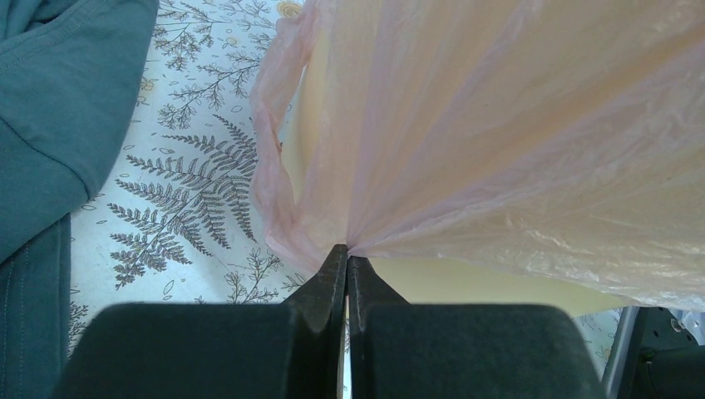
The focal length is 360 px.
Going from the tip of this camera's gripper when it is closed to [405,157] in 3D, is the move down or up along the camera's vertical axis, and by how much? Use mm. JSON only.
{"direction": "up", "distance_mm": 34}

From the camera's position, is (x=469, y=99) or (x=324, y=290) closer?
(x=324, y=290)

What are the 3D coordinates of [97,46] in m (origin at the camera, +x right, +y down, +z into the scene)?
(-0.180, -0.110, 0.247)

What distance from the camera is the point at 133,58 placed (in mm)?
262

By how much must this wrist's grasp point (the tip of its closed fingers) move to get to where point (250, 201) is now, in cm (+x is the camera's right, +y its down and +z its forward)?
(-7.3, -2.0, 10.9)

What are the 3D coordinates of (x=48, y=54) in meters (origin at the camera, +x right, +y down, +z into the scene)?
(-0.190, -0.093, 0.220)

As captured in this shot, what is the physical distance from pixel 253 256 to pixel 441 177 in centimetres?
16.0

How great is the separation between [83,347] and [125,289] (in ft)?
0.659

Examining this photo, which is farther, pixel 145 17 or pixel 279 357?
pixel 145 17

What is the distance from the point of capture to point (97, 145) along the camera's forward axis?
0.215 metres

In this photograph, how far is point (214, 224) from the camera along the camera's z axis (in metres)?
0.239

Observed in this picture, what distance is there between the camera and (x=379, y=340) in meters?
0.034

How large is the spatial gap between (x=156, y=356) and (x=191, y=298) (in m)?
0.202

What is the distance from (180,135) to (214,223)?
0.075 metres

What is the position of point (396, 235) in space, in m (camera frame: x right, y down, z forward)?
(0.014, 0.011, 0.119)

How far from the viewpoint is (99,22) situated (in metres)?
0.255

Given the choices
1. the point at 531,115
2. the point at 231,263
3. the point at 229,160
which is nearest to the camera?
the point at 531,115

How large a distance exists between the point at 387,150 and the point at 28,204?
190 mm

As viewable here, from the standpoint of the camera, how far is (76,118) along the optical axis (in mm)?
212

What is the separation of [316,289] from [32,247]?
0.181 metres

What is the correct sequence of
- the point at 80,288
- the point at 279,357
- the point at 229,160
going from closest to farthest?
1. the point at 279,357
2. the point at 80,288
3. the point at 229,160

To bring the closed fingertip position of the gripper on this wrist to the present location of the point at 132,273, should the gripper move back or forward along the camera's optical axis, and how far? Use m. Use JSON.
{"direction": "forward", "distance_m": 0.056}

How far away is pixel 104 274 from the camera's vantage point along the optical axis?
0.199 meters

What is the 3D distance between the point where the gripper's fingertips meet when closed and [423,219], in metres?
0.041

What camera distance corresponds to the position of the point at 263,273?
237 mm

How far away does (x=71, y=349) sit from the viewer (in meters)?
0.178

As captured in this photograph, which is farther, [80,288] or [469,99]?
[80,288]
